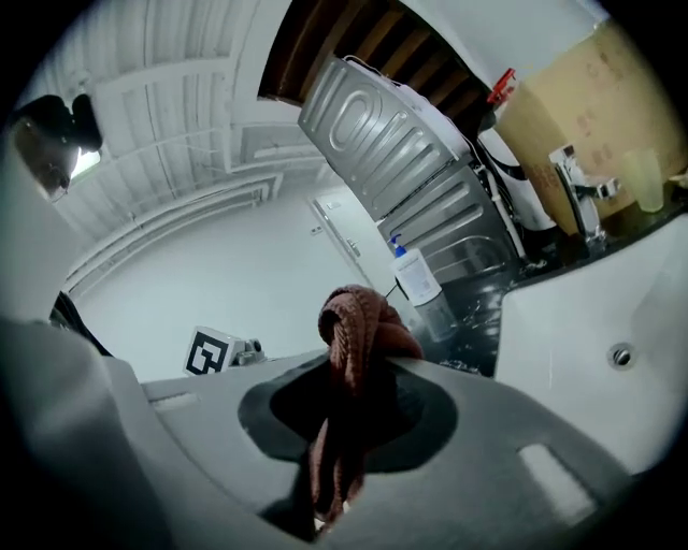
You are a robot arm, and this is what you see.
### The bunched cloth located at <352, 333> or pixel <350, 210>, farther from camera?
Looks like pixel <350, 210>.

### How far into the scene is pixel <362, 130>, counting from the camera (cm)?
Estimated at 60.3cm.

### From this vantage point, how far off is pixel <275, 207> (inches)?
Estimated at 86.7in.

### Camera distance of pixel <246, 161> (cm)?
Close to 148.6cm.

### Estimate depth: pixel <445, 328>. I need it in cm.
That's 27.6cm.

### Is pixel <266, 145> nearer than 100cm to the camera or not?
No.

